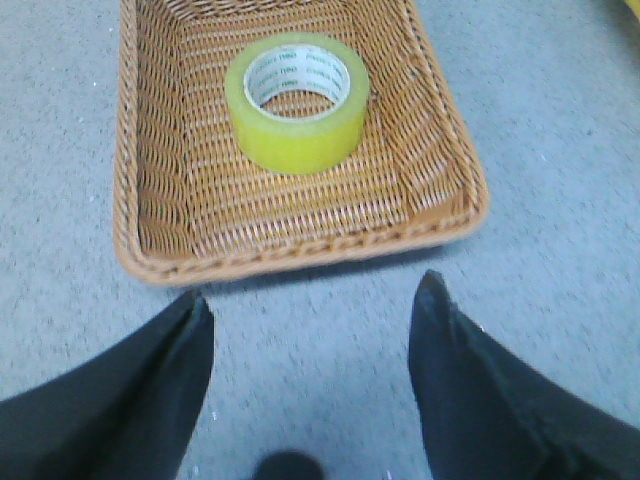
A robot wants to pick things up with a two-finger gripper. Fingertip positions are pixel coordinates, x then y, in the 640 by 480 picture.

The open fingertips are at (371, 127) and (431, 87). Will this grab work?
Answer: No

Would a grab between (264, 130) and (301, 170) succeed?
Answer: No

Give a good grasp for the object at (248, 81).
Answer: [[218, 113], [271, 109]]

